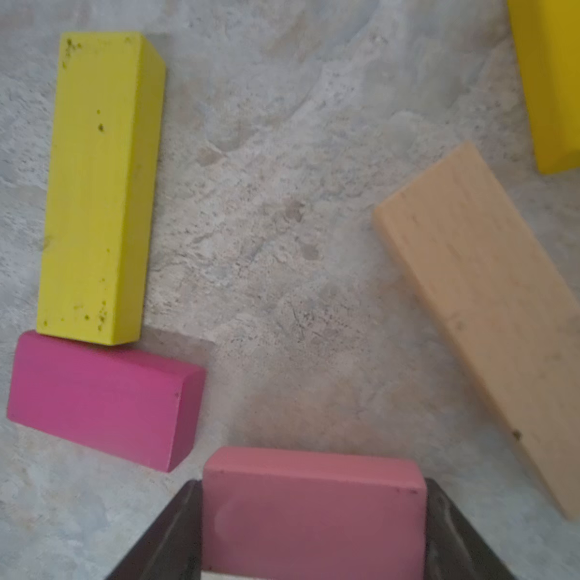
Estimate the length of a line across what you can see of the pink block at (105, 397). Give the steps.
Real size ≈ 6.3 cm
Edges: (12, 372), (197, 423)
Apparent size = √((197 − 12)² + (423 − 372)²) = 192 px
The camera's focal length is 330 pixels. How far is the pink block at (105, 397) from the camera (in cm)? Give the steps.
Distance from the camera = focal length × real size / apparent size = 330 × 6.3 / 192 = 10.8 cm
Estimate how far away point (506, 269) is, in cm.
8.4
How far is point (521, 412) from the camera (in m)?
0.084
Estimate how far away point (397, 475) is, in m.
0.088
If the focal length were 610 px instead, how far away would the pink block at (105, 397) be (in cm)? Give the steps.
Distance from the camera = focal length × real size / apparent size = 610 × 6.3 / 192 = 20.0 cm
